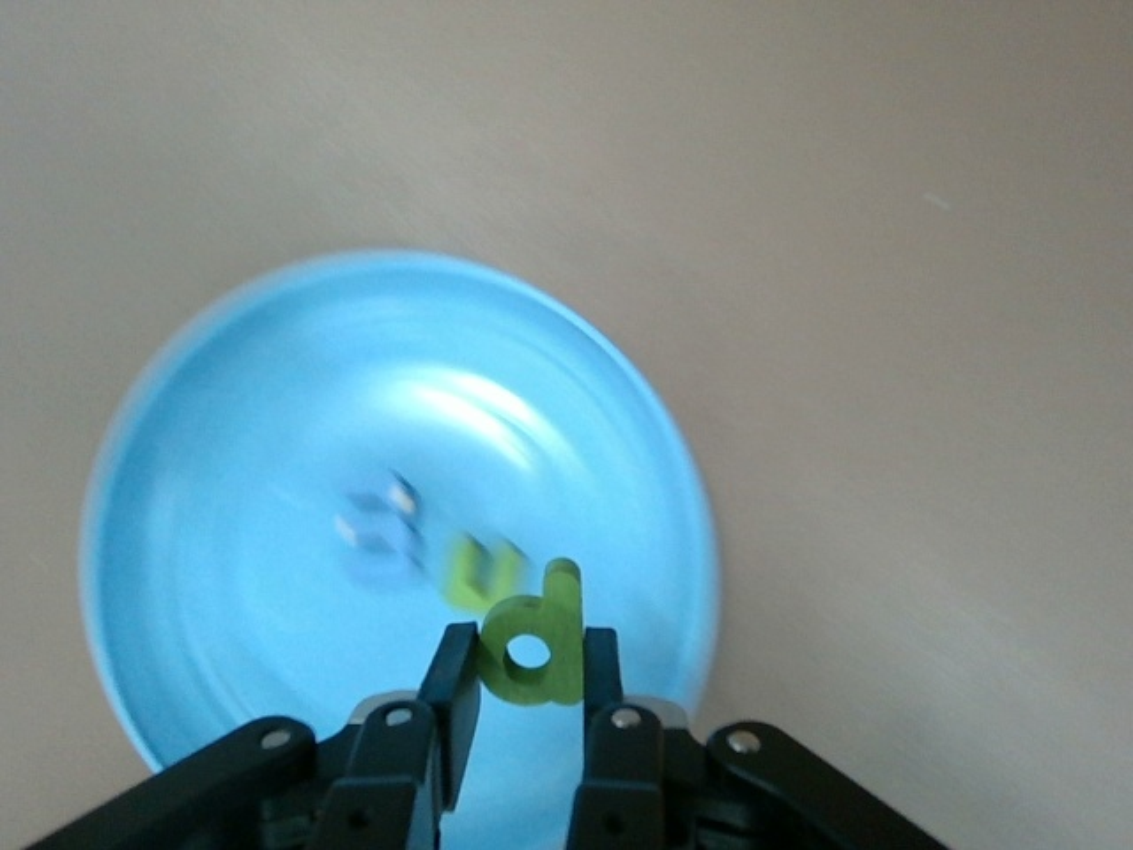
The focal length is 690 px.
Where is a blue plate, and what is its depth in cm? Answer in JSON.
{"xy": [344, 372], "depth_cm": 23.3}
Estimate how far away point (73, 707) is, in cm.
24.5
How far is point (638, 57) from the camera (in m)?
0.24
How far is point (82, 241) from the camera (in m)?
0.25
